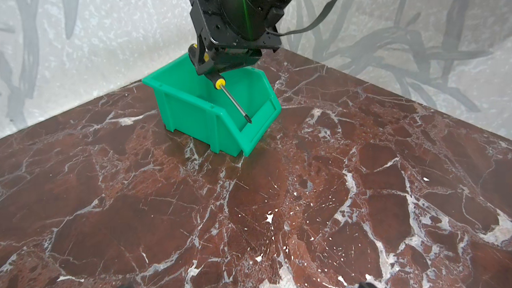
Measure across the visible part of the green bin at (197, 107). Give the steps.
True size ≈ 18.5 cm
Edges: (154, 94), (275, 118)
Apparent size = √((275 - 154)² + (118 - 94)²) = 123 px
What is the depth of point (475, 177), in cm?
33.7
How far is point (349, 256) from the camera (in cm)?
25.7
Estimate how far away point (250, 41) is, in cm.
24.9
